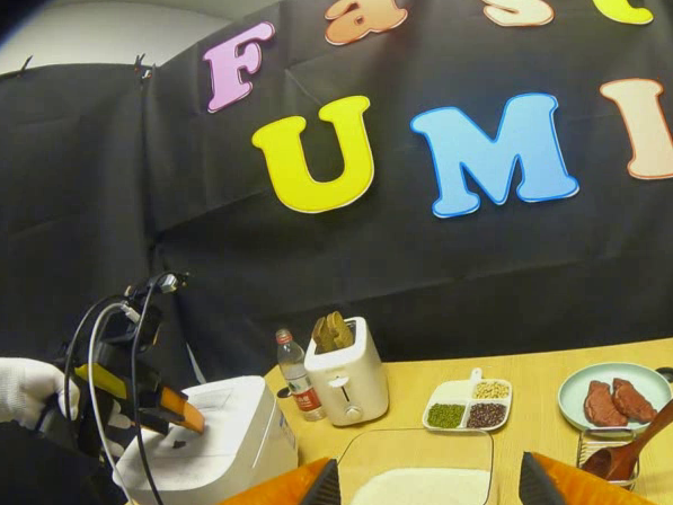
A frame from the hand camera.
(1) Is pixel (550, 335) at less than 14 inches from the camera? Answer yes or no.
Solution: no
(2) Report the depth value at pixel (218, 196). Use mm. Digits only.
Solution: 1029
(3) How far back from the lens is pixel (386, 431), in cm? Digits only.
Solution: 56
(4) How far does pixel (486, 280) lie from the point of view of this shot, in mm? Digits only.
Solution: 778
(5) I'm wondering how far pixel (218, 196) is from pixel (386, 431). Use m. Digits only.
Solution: 0.84
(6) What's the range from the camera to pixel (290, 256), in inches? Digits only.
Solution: 38
